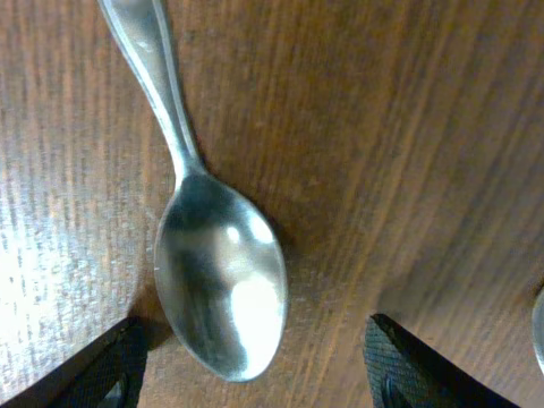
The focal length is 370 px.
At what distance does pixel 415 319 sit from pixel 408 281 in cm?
1.4

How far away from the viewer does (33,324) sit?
0.09 m

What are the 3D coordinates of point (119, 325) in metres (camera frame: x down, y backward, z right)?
(0.028, -0.084, -0.035)

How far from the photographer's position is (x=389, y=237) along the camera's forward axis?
90mm

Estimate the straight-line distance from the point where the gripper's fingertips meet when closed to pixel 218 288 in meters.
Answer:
0.02

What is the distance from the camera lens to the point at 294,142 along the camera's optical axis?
77mm

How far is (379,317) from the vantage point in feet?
0.30

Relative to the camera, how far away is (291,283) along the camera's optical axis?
93 mm

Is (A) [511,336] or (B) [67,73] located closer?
(B) [67,73]

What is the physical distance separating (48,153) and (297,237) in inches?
2.23

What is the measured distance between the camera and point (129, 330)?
8.5 centimetres

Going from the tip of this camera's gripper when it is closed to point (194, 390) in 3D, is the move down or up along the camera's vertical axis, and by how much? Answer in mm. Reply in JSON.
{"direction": "down", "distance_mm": 21}

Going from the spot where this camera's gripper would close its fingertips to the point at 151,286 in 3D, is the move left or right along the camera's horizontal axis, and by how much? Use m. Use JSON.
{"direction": "left", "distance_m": 0.025}

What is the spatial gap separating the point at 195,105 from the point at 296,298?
0.05 metres

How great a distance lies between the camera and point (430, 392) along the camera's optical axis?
0.209ft

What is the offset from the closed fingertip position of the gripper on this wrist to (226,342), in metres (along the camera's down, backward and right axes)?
(0.002, 0.001, -0.007)

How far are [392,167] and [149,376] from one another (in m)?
0.09

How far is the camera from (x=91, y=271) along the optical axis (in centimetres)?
8.6

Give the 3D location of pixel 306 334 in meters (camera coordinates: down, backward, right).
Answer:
(0.036, -0.102, 0.009)

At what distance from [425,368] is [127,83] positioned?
2.99 inches

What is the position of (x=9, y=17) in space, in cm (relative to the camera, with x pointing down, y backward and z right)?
(-3.3, -6.2, -4.6)

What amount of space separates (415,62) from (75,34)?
64 millimetres

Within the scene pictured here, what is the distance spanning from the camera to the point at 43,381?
61 millimetres

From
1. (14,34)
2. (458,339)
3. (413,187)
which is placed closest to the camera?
(14,34)

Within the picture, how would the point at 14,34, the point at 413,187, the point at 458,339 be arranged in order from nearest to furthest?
1. the point at 14,34
2. the point at 413,187
3. the point at 458,339

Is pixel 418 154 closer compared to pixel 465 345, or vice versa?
pixel 418 154
